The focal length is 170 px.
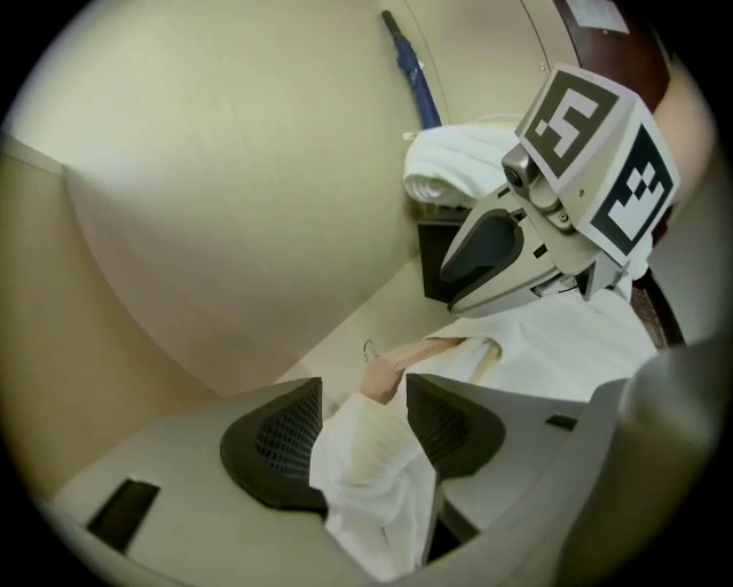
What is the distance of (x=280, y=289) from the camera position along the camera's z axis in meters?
0.304

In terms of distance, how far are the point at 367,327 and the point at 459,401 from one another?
34.9 cm

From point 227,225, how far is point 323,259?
19.0 centimetres

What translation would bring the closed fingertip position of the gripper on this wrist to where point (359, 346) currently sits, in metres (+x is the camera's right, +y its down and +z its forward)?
(-0.022, 0.065, 0.252)

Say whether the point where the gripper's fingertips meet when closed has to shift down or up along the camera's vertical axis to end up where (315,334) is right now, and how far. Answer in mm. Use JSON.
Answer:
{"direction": "down", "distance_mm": 43}

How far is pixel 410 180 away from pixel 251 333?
41.5cm

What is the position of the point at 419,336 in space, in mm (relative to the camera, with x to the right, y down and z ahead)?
(114, 93, 348)

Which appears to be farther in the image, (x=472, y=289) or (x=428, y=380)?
(x=472, y=289)

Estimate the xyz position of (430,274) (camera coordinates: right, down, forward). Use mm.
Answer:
(146, -40, 377)

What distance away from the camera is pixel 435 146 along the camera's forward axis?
0.242 meters

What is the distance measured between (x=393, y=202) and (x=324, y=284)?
30.4 centimetres

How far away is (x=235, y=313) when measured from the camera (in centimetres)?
25.5

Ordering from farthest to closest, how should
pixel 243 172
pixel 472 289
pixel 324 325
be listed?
pixel 324 325 > pixel 243 172 > pixel 472 289

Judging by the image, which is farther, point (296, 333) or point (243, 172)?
point (296, 333)

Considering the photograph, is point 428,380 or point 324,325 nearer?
point 428,380

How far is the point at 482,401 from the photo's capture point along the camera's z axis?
0.050m

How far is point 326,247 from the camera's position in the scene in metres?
0.351

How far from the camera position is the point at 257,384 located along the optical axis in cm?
30.4

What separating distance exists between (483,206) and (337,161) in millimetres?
309

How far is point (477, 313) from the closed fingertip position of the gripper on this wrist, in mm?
86

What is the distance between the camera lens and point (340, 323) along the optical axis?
423 mm

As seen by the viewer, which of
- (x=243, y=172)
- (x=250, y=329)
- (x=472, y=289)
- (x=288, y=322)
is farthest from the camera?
(x=288, y=322)

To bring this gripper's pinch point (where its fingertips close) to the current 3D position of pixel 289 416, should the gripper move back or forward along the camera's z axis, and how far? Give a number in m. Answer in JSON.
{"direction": "back", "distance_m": 0.052}

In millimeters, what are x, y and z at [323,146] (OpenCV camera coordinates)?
(-82, -287, 275)

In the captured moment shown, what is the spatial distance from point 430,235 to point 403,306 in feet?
0.604

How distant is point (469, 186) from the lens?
0.223m

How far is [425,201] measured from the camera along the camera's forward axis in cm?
33.9
